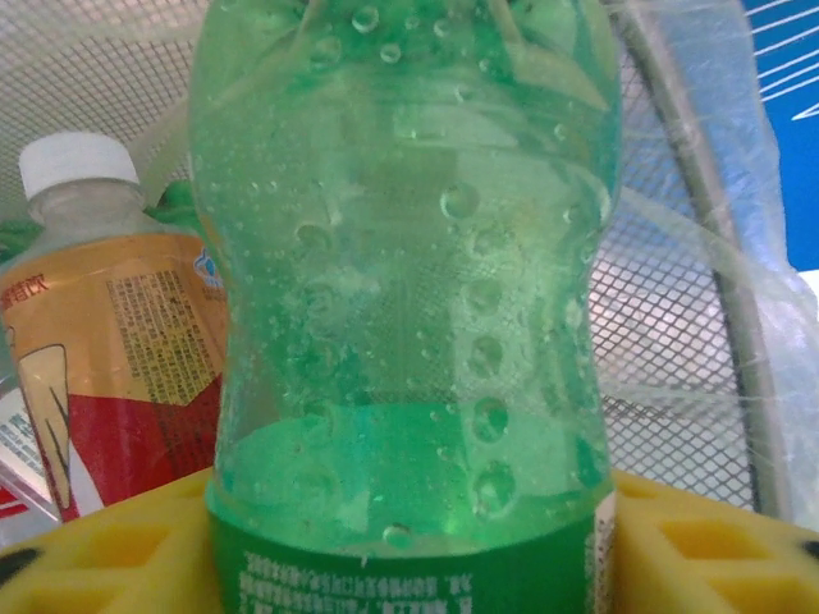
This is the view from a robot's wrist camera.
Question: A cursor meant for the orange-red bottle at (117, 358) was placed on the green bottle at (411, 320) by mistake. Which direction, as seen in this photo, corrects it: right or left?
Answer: left

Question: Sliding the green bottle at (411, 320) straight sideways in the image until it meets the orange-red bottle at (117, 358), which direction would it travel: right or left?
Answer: left

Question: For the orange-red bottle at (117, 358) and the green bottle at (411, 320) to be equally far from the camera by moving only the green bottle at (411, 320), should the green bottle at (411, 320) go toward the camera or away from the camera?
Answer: away from the camera

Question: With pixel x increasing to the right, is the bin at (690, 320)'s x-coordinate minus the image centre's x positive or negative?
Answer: positive

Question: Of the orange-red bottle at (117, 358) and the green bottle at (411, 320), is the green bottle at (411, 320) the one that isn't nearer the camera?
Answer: no

